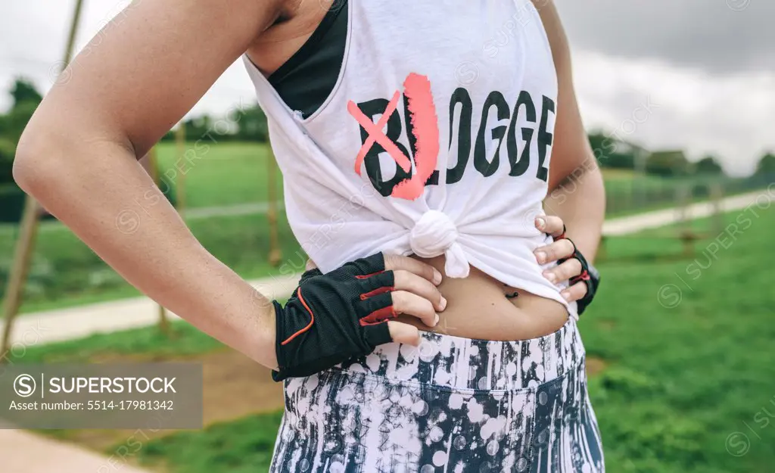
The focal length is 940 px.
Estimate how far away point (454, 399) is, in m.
0.942
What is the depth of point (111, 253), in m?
0.914
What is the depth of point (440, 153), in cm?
97.0
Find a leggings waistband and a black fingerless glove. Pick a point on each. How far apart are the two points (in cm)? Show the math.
Leggings waistband: at (474, 359), depth ≈ 95.7 cm
Black fingerless glove: at (334, 318), depth ≈ 94.7 cm
Difference in the image plane ≈ 14.9 cm
Depth difference = 95.7 - 94.7 = 1.0 cm
Total distance = sqrt(difference in the image plane^2 + depth difference^2) = sqrt(14.9^2 + 1.0^2) = 14.9 cm
